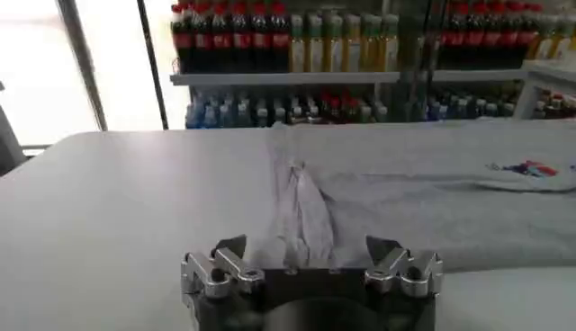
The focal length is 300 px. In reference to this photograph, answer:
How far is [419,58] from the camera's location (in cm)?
107.0

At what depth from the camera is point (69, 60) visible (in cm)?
171.5

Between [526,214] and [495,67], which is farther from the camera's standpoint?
[495,67]

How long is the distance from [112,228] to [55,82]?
2053 mm

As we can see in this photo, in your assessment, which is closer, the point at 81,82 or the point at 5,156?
the point at 5,156

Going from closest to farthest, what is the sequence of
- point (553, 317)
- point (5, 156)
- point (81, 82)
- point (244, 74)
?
point (553, 317) < point (5, 156) < point (244, 74) < point (81, 82)

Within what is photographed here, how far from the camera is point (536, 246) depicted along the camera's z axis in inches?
9.32

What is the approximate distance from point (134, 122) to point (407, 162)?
1.939m

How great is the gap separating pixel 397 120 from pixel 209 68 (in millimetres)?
788

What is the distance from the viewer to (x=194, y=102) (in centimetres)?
133.7

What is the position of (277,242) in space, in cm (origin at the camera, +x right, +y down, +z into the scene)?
(-0.9, 5.9, 24.1)

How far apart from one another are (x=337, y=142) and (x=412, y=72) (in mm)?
860

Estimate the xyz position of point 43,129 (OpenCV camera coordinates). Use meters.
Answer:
(-1.597, -0.256, 1.917)

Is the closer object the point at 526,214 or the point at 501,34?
the point at 526,214

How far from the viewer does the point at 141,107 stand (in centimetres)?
186.2

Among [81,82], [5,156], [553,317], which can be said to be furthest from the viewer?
[81,82]

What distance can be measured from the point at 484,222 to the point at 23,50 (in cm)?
231.5

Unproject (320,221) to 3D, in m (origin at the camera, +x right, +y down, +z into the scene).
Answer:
(0.028, 0.046, 0.262)

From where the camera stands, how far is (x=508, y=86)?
1396mm

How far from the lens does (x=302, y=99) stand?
1348mm

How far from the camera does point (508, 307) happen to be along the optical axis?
189 millimetres

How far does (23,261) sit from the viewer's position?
22.2 centimetres
